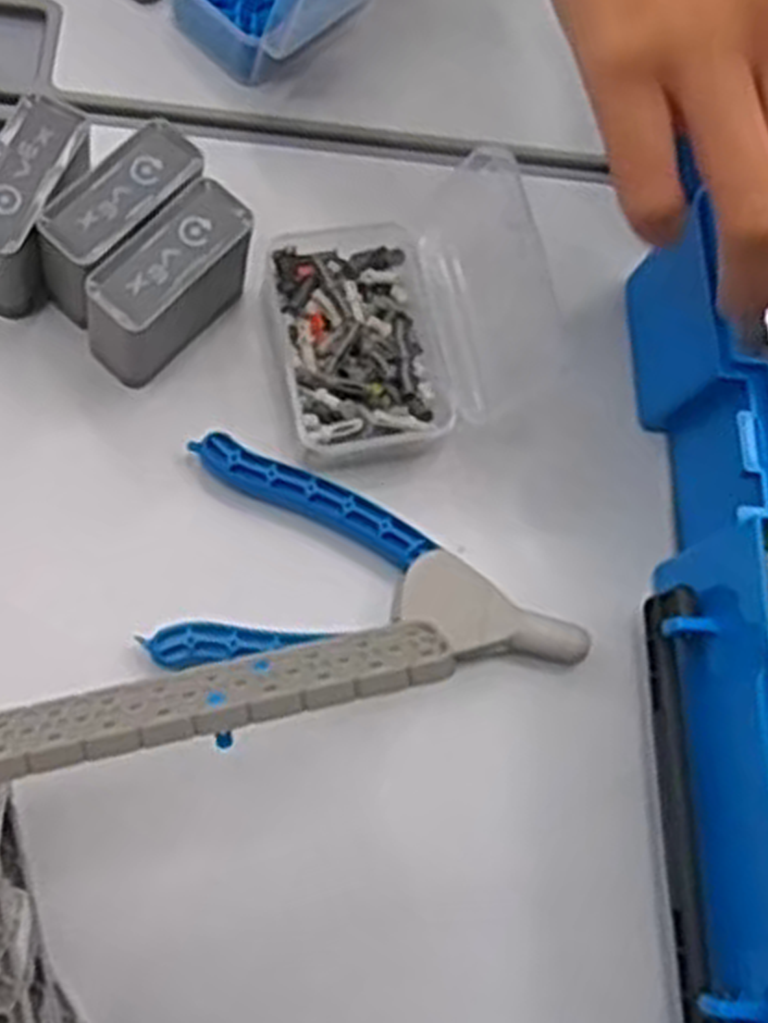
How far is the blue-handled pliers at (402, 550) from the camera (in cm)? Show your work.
Opposite edges: (141, 641), (588, 636)
True size parallel to the image plane ≈ 13.8 cm
Apparent size = √((588 - 141)² + (641 - 636)²) = 447 px
Focal length ≈ 1180 px
Distance = focal length · true size / apparent size = 1180 · 13.8 / 447 = 36.4 cm
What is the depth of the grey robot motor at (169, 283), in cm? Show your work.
Opposite edges: (90, 352), (247, 207)
True size parallel to the image plane ≈ 6.8 cm
Apparent size = √((247 - 90)² + (352 - 207)²) = 214 px
Distance = focal length · true size / apparent size = 1180 · 6.8 / 214 = 37.5 cm
